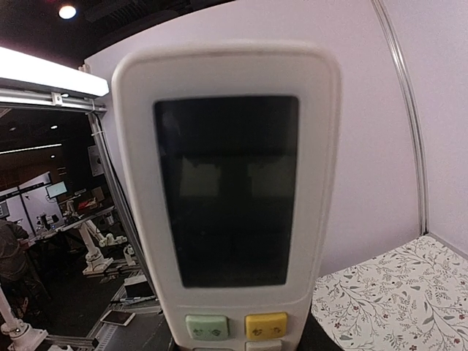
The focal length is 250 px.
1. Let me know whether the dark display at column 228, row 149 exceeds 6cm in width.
No.
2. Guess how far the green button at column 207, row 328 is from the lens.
Looks like 5.3cm.
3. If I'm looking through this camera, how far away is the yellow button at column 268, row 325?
5.4cm or so.
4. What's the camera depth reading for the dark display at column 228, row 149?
Close to 4.3cm.
